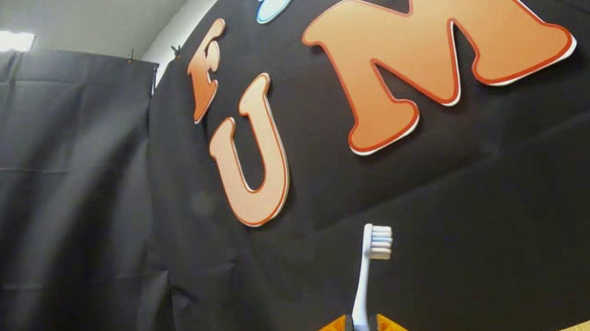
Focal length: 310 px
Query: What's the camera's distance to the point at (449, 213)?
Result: Somewhere near 330 mm.
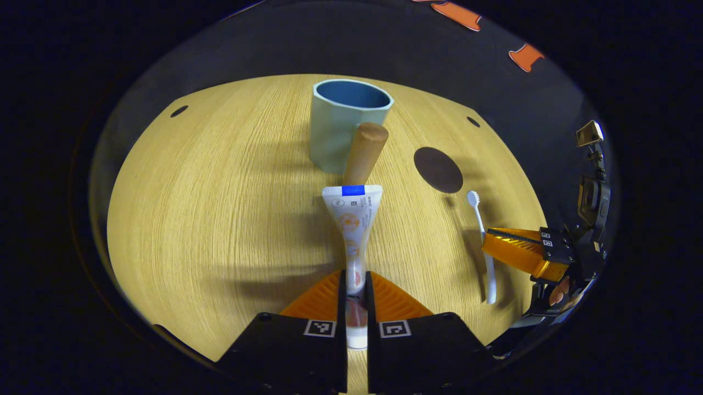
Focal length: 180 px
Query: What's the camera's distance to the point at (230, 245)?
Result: Somewhere near 145 mm.
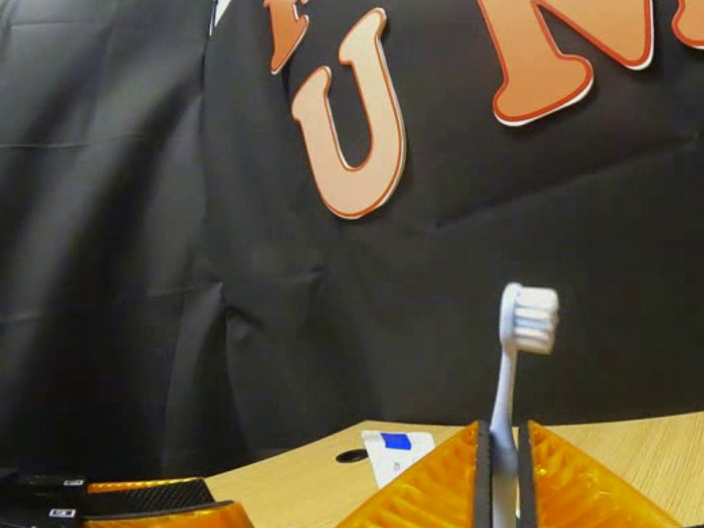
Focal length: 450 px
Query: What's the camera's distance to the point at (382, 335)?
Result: Somewhere near 658 mm.
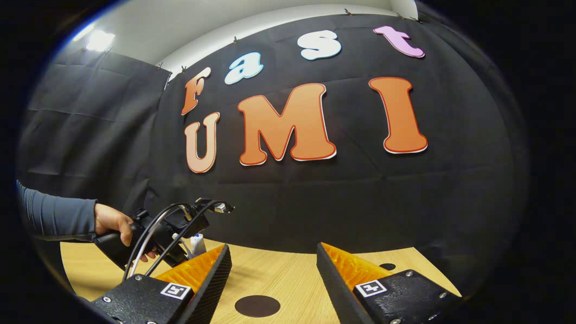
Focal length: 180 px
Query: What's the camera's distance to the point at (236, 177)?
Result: Somewhere near 655 mm.
